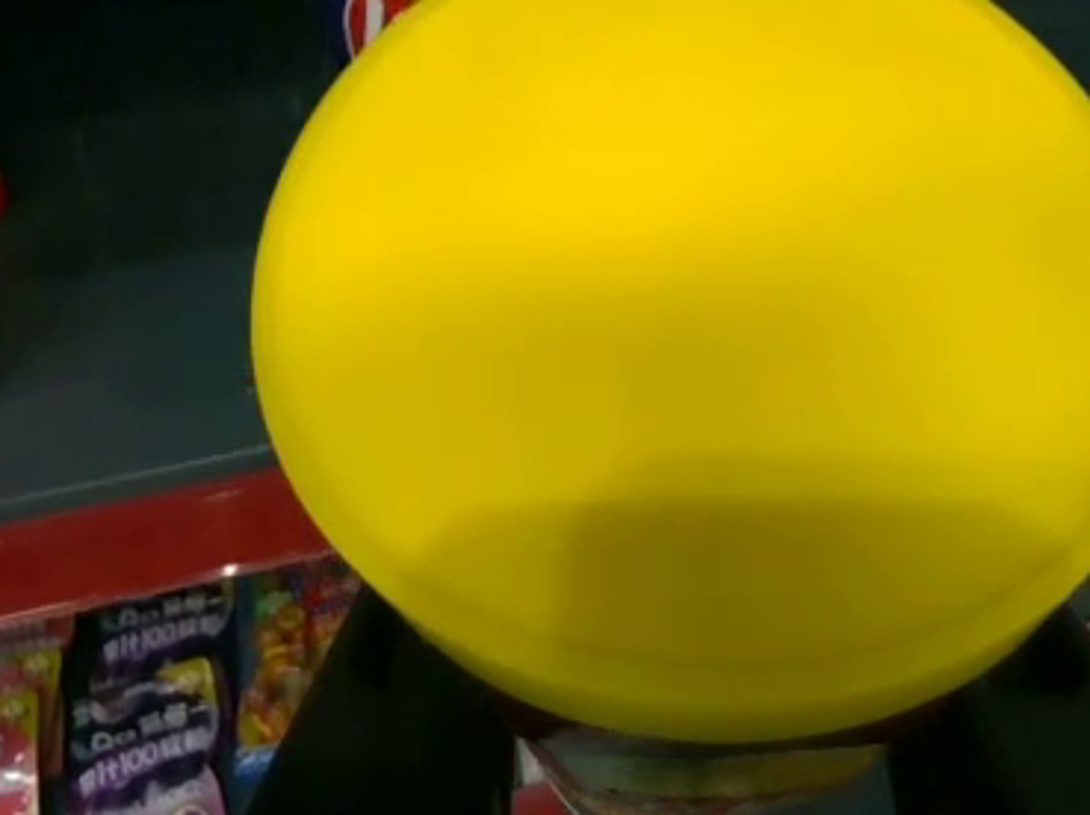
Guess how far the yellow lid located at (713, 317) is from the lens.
6.0 centimeters, roughly.
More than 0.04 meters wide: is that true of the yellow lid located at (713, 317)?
yes
